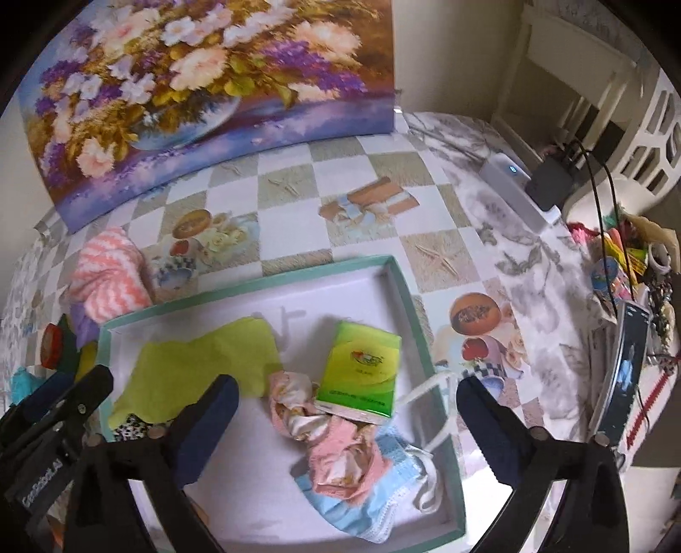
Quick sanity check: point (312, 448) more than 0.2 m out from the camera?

No.

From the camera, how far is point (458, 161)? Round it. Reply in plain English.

From the viewpoint of this photo, point (458, 161) is 0.29 m away.

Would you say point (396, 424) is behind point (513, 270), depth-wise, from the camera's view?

No.

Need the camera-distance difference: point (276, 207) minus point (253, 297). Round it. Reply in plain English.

The depth of point (276, 207) exceeds that of point (253, 297) by 0.05 m.

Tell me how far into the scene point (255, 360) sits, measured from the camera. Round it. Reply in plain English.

The image puts point (255, 360) at a depth of 0.19 m.

